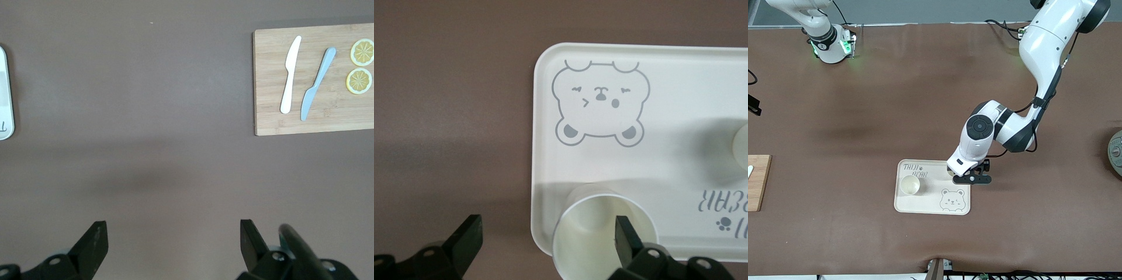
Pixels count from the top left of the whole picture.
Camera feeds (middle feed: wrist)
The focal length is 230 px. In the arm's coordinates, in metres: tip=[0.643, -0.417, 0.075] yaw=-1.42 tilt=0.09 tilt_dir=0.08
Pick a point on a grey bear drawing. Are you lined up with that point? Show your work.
Grey bear drawing: at (630, 133)
Spot straight below the gripper: (552, 200)
Error right in the image ≈ 0.084 m
Error up in the image ≈ 0.070 m
Image right, in the arm's axes = (cos(yaw), sin(yaw)) = (cos(-1.42), sin(-1.42)) = (0.150, -0.989)
Image up, in the arm's axes = (-sin(yaw), cos(yaw)) = (0.989, 0.150)
Move = error right * image right + error up * image up = 0.084 * (0.150, -0.989) + 0.070 * (0.989, 0.150) = (0.082, -0.073) m
Target = tip + move = (0.643, -0.417) + (0.082, -0.073) = (0.725, -0.490) m
Length of the move = sqrt(0.082^2 + (-0.073)^2) = 0.110 m
Lined up (within 0.02 m)? 0.110 >= 0.02, so no
